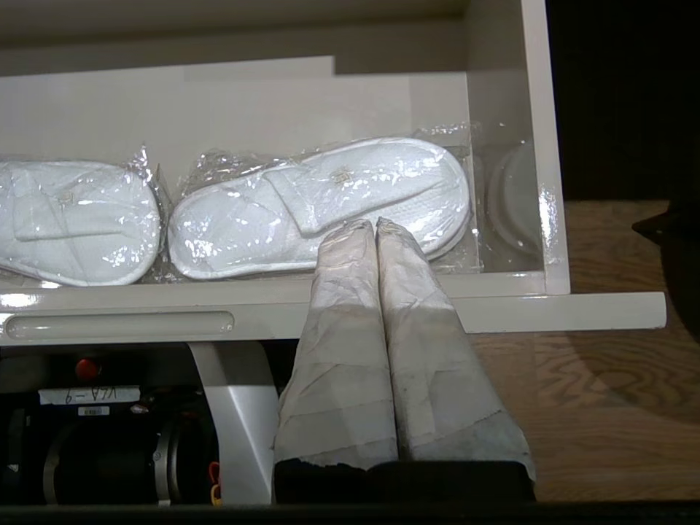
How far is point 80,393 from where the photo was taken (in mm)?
574

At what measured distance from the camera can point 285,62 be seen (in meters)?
0.467

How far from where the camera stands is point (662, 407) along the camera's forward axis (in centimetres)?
83.3

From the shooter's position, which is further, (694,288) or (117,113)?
(694,288)

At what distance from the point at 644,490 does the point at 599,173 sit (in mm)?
568

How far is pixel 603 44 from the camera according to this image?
0.899 m

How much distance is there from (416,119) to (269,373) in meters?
0.355

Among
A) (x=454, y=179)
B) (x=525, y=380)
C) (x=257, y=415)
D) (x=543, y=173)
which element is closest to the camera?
(x=543, y=173)

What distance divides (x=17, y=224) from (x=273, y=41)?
0.300m

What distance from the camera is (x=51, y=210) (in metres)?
0.410

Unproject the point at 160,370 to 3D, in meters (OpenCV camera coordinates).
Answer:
(-0.239, 0.136, 0.575)

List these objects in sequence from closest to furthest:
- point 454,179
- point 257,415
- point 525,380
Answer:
1. point 454,179
2. point 257,415
3. point 525,380

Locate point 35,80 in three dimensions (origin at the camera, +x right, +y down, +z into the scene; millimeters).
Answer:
(-328, -190, 469)

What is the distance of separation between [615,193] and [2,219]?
3.046 feet

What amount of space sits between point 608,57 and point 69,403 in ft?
3.515

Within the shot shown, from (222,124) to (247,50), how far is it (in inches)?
3.21

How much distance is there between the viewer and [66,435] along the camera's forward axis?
605 millimetres

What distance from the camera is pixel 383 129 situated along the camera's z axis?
457mm

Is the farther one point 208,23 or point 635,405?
point 635,405

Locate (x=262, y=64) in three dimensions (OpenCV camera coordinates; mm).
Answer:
(-88, -200, 467)

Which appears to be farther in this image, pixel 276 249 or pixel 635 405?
pixel 635 405

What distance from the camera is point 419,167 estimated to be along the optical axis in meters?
0.409

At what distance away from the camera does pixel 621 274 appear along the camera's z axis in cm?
85.2
